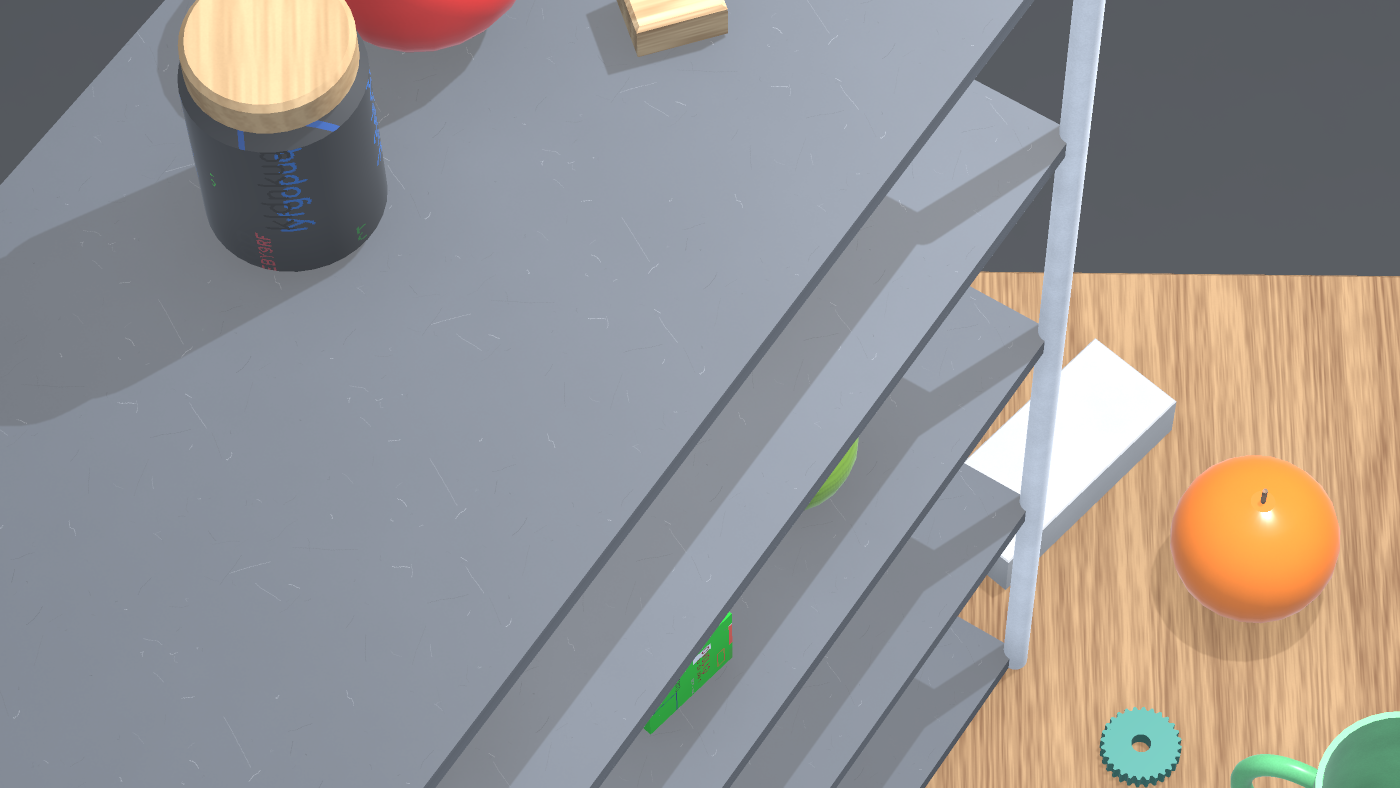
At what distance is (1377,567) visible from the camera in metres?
1.937

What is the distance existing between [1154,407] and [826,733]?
310 millimetres

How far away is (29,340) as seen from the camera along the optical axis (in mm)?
1323

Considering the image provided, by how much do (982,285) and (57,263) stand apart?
2.522 ft

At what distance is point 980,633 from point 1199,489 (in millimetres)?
124

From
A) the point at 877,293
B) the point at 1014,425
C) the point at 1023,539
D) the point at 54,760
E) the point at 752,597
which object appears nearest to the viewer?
the point at 54,760

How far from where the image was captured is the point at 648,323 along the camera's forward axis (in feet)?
4.339

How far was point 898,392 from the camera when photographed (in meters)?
1.644

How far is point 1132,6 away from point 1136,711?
123.7 centimetres

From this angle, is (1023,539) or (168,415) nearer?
(168,415)

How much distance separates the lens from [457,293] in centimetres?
133.0

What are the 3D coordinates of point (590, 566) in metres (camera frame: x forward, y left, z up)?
(1.278, 0.035, -0.054)

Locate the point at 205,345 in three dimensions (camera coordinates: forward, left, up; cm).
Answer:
(132.1, 16.1, 1.6)

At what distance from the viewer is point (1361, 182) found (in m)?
2.959

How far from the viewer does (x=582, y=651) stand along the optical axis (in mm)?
1425

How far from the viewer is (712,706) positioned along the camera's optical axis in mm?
1574

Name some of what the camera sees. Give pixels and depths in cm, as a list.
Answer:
- jar (282, 129): 126.1 cm

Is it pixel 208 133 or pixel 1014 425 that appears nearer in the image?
pixel 208 133
